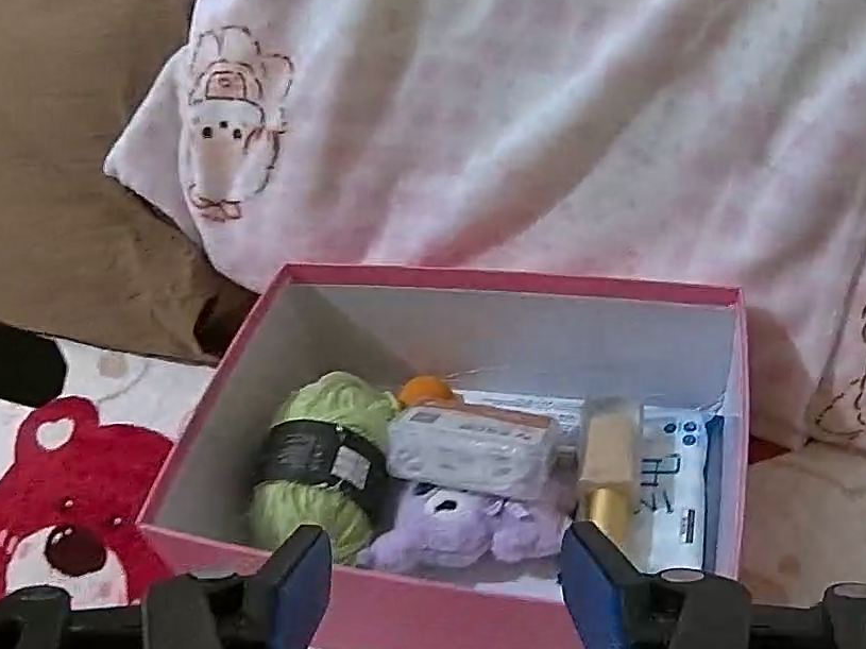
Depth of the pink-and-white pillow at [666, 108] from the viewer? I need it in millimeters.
415 millimeters

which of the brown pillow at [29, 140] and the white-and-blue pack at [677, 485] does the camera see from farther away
the brown pillow

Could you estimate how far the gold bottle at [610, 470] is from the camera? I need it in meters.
0.424 meters

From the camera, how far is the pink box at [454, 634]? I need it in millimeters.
355 millimeters

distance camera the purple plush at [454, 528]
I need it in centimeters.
42.1 centimeters

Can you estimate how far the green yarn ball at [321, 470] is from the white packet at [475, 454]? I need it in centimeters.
8.3 centimeters

